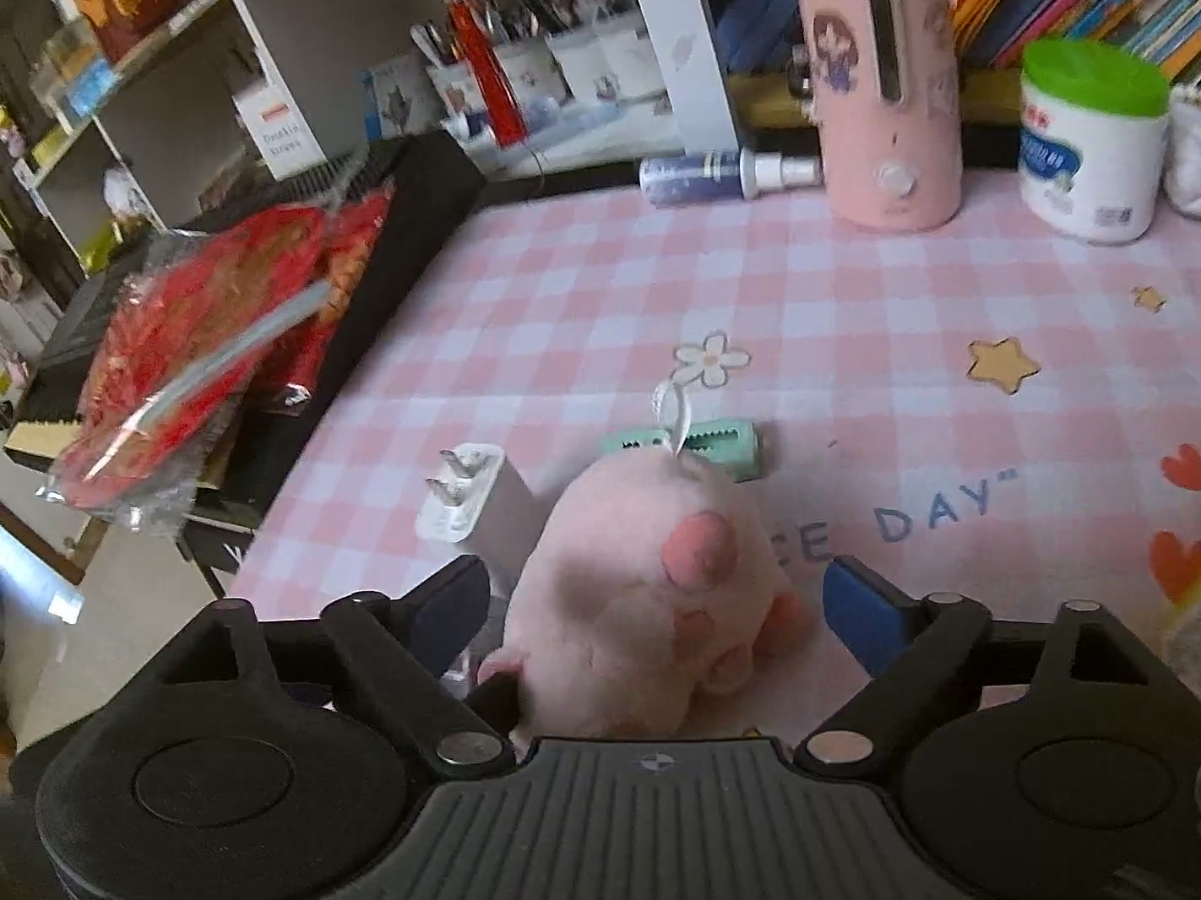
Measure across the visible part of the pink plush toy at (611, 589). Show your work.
Actual span ≈ 7.5 cm
Edge pixels: (554, 506), (692, 704)
Span in pixels = sqrt((692 - 554)^2 + (704 - 506)^2) = 241 px
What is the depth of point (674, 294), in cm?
36.0
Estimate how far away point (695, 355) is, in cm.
32.2
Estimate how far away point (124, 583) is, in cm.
151.5
